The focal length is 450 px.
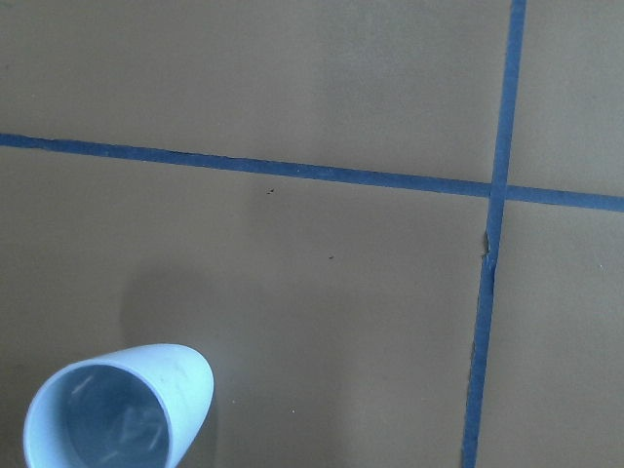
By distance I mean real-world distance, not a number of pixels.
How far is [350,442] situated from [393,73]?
262mm

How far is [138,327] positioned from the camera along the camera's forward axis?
330 mm

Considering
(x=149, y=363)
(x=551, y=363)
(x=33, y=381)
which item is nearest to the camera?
(x=149, y=363)

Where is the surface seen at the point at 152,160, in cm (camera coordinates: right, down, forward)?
(-11.9, -5.4, 33.5)

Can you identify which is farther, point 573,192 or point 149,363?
point 573,192

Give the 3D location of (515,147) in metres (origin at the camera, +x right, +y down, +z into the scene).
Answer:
(0.140, -0.059, 0.313)

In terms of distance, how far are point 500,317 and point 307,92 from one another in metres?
0.209

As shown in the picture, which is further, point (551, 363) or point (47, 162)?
point (47, 162)

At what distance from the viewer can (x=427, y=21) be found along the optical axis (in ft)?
1.058

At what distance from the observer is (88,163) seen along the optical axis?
340mm

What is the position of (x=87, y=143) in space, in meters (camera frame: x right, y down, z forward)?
(-0.171, -0.067, 0.341)

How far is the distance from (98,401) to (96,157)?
17.5 centimetres

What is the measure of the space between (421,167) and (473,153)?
37mm

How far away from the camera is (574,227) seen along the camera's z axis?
307 millimetres

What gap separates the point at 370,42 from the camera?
1.068ft

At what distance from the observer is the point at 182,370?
0.261 m

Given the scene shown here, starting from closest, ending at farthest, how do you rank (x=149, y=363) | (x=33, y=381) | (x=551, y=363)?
1. (x=149, y=363)
2. (x=551, y=363)
3. (x=33, y=381)

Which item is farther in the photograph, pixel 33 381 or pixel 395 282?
pixel 33 381

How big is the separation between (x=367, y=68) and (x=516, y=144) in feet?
0.386

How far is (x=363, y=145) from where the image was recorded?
0.322 meters

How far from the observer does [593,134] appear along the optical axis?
1.013 feet

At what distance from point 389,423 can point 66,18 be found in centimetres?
38.7

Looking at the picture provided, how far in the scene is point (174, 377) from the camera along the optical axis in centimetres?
24.6
